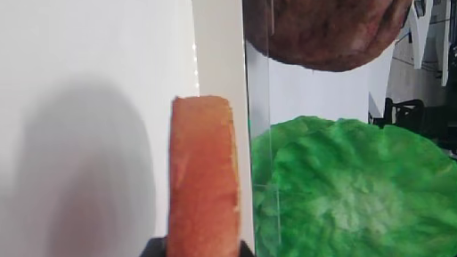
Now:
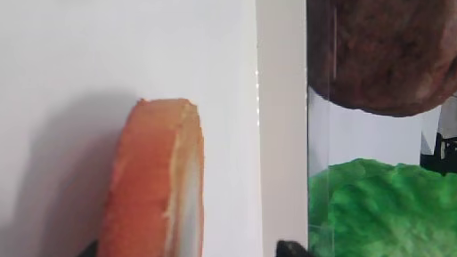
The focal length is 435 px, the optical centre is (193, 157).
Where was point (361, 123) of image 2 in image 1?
[307, 84]
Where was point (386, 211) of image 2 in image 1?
[328, 166]
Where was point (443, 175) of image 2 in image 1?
[381, 128]
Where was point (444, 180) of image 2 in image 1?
[382, 133]
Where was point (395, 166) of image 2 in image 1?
[335, 121]
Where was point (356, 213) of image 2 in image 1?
[300, 171]
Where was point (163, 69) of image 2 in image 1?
[84, 21]
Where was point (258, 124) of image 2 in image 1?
[198, 83]
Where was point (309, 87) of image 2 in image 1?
[247, 43]
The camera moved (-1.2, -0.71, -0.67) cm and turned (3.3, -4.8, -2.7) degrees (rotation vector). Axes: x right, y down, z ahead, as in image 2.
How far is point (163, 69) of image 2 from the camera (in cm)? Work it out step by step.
Match in image 1: (84, 21)
Lens distortion: small
With the camera's turn undone = (84, 21) rotated by (-3.3, 4.8, 2.7) degrees = (129, 46)
Parallax in x = 129 - 163 = -34 px
Pixels from centre = 129 - 193 = -64 px
Depth = (focal length × move right - pixels from centre × move ahead) / parallax = (435 × (-1.2) - (-64) × (-0.67)) / (-34) = (-522 - 42.88) / (-34) = -564.88 / (-34) = 16.6 cm
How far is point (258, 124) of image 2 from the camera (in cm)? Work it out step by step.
Match in image 1: (198, 83)
Lens distortion: small
With the camera's turn undone = (198, 83) rotated by (-3.3, 4.8, 2.7) degrees = (237, 109)
Parallax in x = 237 - 258 = -21 px
Pixels from centre = 237 - 193 = 44 px
Depth = (focal length × move right - pixels from centre × move ahead) / parallax = (435 × (-1.2) - 44 × (-0.67)) / (-21) = (-522 - (-29.48)) / (-21) = -492.52 / (-21) = 23.5 cm
